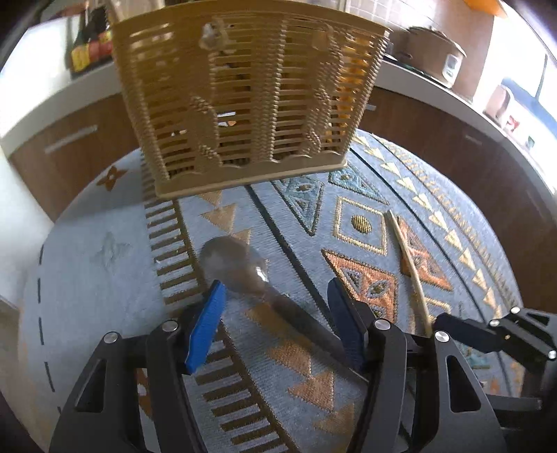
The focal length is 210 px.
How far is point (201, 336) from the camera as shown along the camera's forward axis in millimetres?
79

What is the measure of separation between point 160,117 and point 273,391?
0.577 ft

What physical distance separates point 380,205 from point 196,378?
0.195 m

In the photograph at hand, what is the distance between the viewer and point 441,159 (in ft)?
1.516

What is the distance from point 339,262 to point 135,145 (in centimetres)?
34.7

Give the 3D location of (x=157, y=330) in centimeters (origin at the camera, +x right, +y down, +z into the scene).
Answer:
(-5.0, 4.1, 7.1)

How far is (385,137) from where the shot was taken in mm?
382

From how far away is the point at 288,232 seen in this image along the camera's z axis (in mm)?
154

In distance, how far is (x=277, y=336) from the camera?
0.373 ft

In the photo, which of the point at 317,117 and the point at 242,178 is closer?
the point at 317,117

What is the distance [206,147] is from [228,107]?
0.034 meters

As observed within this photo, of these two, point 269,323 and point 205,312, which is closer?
point 205,312

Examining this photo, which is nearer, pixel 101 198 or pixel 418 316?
pixel 418 316

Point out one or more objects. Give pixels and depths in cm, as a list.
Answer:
- patterned tablecloth [104,278]: 11.8 cm
- slatted utensil basket [243,94]: 11.2 cm

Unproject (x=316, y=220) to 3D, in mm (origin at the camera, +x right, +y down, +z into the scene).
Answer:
(29, -9, 163)

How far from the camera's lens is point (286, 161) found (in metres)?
0.173

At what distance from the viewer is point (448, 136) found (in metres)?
0.387

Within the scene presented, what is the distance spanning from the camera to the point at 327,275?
0.138 m
